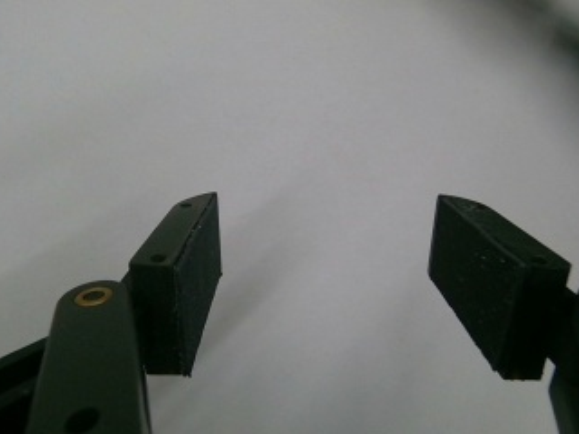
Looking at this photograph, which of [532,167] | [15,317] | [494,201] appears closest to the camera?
[15,317]

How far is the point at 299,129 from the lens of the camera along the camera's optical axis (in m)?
0.184

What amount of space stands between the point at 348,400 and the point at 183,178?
104 millimetres

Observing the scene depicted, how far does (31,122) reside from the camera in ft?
0.491

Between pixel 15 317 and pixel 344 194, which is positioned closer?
pixel 15 317

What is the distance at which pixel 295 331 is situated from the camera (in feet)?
0.467

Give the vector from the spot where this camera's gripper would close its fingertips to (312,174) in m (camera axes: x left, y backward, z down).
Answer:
(-0.001, -0.064, -0.021)

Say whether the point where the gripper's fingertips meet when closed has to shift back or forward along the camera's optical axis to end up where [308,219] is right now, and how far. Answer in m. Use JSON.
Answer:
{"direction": "forward", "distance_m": 0.053}

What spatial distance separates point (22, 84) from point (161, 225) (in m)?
0.119

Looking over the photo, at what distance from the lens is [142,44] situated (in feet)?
0.594

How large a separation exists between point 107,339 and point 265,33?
7.39 inches

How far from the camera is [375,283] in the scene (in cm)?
16.0

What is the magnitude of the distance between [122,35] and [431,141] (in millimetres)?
160

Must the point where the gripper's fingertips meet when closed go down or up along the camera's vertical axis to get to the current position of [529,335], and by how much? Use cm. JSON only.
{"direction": "down", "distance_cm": 2.0}

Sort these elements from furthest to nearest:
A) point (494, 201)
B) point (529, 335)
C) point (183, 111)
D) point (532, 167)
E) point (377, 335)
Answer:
point (532, 167) → point (494, 201) → point (183, 111) → point (377, 335) → point (529, 335)

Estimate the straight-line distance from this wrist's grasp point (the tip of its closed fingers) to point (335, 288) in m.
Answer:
0.051

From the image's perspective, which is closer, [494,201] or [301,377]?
[301,377]

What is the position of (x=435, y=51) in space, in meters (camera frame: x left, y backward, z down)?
(-0.090, -0.242, -0.102)

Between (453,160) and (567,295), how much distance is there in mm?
144

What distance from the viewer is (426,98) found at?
8.64 inches

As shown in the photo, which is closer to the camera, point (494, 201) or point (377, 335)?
point (377, 335)

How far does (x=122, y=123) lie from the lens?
6.31 inches

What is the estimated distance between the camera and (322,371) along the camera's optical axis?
5.46 inches

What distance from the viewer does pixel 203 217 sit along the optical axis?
0.091m

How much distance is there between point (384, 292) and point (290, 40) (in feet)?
0.458

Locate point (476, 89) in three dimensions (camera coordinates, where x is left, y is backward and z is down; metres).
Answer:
(-0.113, -0.236, -0.077)

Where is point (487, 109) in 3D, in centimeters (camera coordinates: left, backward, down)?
(-11.6, -23.0, -6.3)
